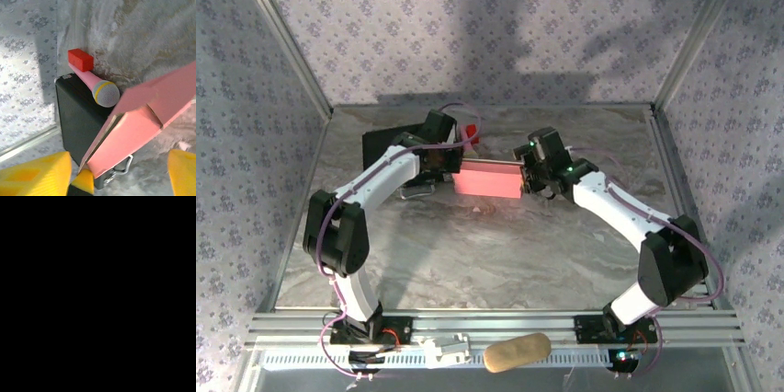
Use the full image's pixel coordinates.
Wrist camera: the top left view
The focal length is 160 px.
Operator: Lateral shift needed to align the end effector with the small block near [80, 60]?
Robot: About 8.1 cm to the left.
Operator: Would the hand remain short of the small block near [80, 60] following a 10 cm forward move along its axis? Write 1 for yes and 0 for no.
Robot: 1
